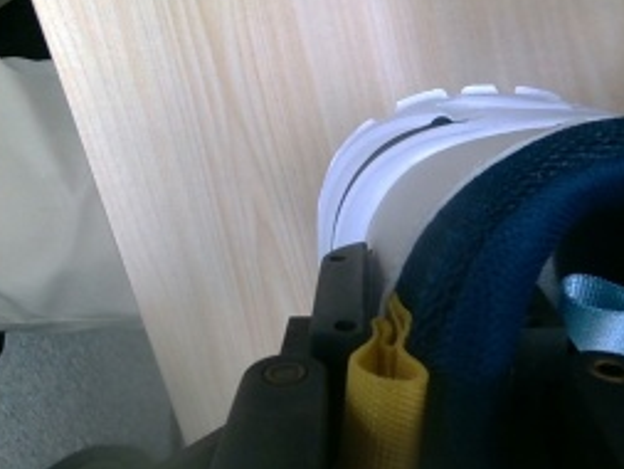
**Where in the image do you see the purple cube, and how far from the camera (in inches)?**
No purple cube visible

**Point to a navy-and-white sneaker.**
(487, 193)

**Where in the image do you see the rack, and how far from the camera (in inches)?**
Not found

